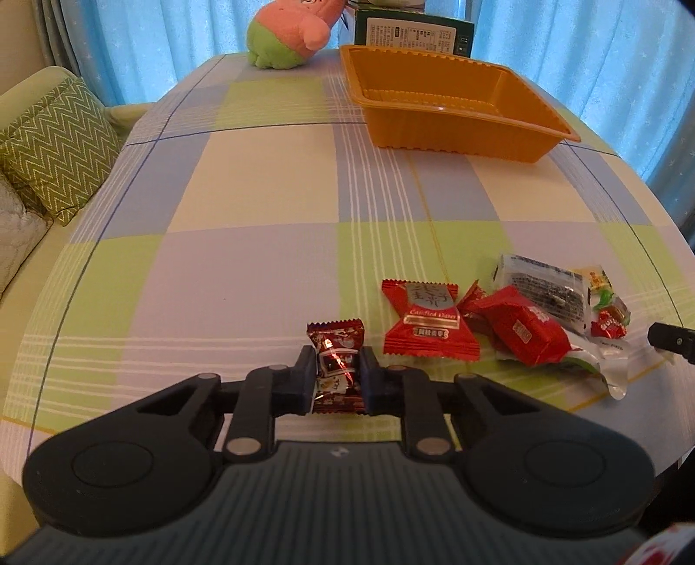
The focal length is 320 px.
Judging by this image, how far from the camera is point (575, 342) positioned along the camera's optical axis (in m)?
0.165

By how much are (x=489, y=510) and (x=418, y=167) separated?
0.312m

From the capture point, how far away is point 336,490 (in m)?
0.048

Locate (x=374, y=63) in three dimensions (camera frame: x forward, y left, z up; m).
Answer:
(0.384, -0.047, 0.297)

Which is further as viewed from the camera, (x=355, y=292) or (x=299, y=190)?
(x=299, y=190)

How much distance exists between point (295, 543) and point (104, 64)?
1.453 m

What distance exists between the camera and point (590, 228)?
0.892 feet

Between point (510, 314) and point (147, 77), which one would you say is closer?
point (510, 314)

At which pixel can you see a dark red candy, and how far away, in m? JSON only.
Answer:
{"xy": [336, 356], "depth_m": 0.146}

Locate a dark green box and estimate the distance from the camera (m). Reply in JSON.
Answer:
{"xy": [413, 37], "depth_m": 0.410}

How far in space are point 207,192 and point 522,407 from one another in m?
0.289

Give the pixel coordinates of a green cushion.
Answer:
(57, 147)

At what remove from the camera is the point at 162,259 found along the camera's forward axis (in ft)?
0.748

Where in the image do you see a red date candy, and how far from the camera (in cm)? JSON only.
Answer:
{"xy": [428, 321], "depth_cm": 16.3}

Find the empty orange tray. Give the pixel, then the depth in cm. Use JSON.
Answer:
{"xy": [456, 130], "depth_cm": 28.9}

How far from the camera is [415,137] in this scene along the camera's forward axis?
0.998 ft

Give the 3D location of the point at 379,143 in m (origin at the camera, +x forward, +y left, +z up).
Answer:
(0.318, -0.040, 0.138)

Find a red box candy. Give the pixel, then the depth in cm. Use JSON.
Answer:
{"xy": [527, 332], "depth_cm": 15.5}

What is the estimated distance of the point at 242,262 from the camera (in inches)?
9.00

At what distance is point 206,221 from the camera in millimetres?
254

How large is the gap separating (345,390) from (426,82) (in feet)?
1.455

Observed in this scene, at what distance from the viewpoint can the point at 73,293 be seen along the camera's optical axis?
203mm

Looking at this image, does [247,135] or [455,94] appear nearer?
[247,135]
